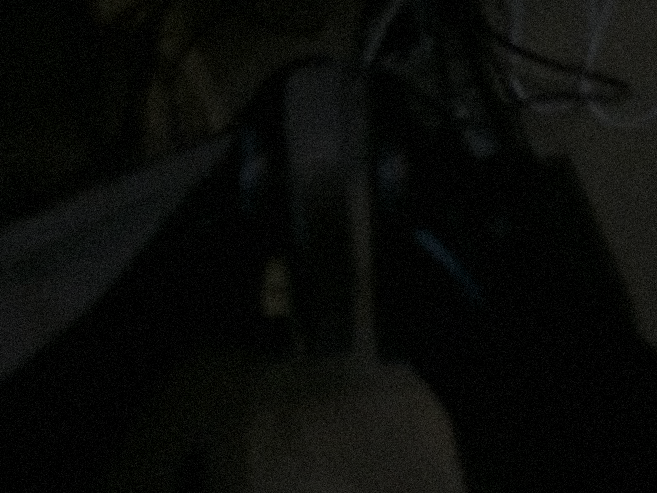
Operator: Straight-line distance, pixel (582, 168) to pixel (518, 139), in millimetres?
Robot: approximately 81 millimetres
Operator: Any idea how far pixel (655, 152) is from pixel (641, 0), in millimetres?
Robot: approximately 149 millimetres
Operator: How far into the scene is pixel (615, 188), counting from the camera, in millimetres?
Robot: approximately 685 millimetres
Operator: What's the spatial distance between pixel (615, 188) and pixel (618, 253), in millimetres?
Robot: approximately 73 millimetres
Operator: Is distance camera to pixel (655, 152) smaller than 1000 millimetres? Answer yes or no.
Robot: yes
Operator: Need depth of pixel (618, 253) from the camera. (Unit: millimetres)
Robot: approximately 712 millimetres
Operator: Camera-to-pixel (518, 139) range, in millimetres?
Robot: approximately 668 millimetres
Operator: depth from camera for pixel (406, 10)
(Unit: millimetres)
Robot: approximately 633 millimetres
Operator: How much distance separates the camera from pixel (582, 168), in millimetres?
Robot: approximately 690 millimetres
